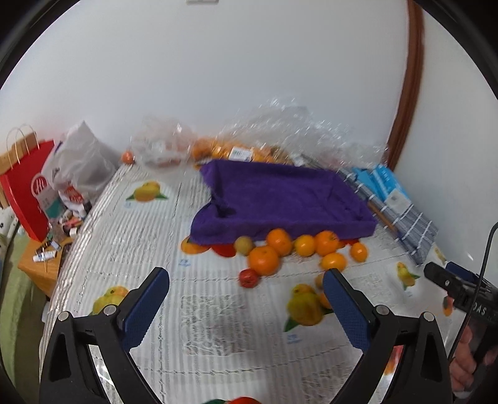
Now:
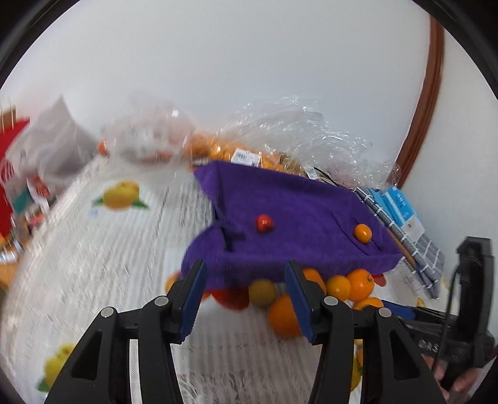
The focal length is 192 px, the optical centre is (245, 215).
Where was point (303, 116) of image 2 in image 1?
[288, 112]
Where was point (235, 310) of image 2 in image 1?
[225, 257]
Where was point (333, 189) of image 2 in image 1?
[316, 172]
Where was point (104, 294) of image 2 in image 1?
[140, 252]
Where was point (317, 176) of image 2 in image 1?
[303, 162]
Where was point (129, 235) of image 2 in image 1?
[155, 216]
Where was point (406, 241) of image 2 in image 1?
[385, 211]
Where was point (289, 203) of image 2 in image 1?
[275, 186]
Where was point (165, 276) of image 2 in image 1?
[180, 238]
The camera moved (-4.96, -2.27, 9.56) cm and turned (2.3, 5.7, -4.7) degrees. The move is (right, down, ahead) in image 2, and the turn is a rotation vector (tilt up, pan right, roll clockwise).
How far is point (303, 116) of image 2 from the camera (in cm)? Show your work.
Match in image 1: (288, 112)
Lens distortion: too large to triangulate
Depth ≈ 44.2 cm
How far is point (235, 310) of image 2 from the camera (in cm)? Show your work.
Match in image 1: (225, 257)
Lens distortion: too large to triangulate
Depth ≈ 16.3 cm
